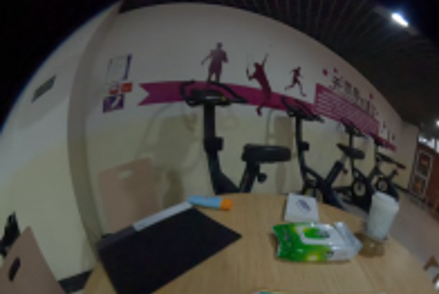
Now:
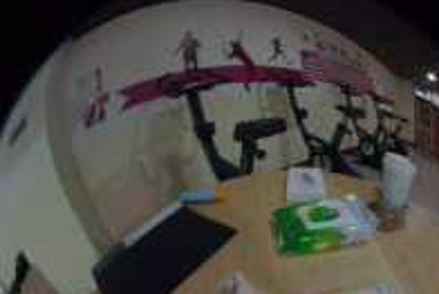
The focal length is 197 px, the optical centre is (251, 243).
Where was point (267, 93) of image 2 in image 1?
[276, 121]
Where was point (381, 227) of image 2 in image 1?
[363, 252]
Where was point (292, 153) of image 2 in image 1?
[286, 183]
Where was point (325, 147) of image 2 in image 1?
[320, 181]
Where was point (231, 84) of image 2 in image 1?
[246, 105]
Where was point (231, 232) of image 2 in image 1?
[236, 236]
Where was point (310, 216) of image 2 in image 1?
[305, 233]
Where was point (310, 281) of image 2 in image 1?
[301, 283]
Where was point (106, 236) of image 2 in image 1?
[96, 225]
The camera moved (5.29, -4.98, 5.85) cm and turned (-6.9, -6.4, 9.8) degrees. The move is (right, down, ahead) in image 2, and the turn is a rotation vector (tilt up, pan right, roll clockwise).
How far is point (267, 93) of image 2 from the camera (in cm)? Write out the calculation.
Match in image 1: (276, 121)
Lens distortion: too large to triangulate
Estimated depth ≈ 171.5 cm
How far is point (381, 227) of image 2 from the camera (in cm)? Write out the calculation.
Match in image 1: (363, 252)
Lens distortion: too large to triangulate
Estimated depth ≈ 38.5 cm
